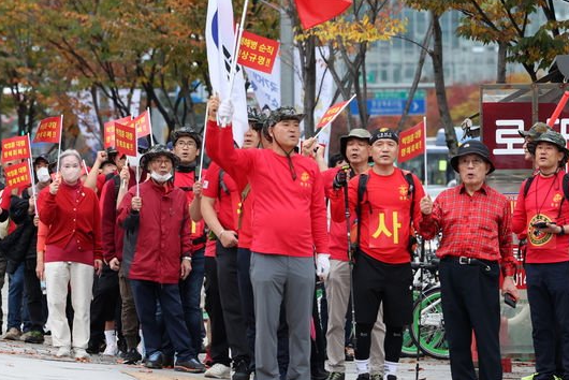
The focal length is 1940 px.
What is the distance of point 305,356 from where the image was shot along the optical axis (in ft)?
47.0

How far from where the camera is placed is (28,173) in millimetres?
21127

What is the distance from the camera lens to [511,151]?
18.8 meters

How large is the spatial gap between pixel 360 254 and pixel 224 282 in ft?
4.93

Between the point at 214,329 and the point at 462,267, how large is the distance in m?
3.54

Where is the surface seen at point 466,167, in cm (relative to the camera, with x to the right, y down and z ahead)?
(140, -17, 1494)

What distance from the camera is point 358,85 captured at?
3325 centimetres

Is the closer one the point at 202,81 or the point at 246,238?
the point at 246,238

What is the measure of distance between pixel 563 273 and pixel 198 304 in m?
4.18

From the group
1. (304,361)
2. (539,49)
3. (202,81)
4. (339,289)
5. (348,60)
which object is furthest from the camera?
(202,81)

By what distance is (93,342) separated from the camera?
20.8 m

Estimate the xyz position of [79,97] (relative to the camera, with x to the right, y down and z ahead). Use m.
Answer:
(-5.30, -2.41, 50.05)

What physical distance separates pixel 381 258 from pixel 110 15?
97.3 ft

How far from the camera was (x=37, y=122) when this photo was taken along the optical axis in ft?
200

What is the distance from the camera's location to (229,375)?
56.2ft

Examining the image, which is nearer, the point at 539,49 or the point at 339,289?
the point at 339,289

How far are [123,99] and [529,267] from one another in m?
34.9

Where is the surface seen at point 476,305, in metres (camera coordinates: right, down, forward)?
(1.45, 0.87, 14.64)

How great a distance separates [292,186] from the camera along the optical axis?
1441cm

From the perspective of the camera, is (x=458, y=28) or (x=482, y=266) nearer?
(x=482, y=266)

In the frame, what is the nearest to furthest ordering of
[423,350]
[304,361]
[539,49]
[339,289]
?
[304,361] → [339,289] → [423,350] → [539,49]

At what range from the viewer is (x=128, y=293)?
64.4 ft

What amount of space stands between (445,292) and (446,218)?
1.89ft
